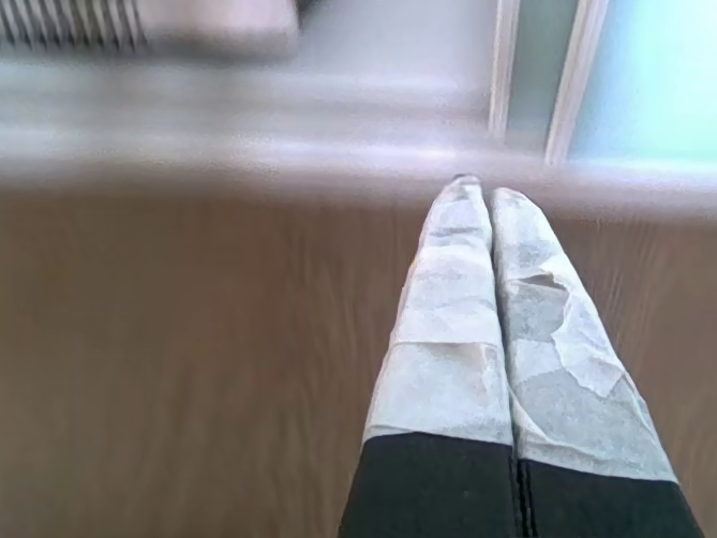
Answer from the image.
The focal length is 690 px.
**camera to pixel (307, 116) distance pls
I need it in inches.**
33.8 inches

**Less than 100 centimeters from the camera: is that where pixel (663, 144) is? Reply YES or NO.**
YES

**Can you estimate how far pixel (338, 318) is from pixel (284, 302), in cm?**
6.9 centimeters

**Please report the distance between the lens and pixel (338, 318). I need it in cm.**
83.9 centimeters

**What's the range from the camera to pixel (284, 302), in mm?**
853 millimeters

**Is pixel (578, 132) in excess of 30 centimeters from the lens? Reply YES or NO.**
YES

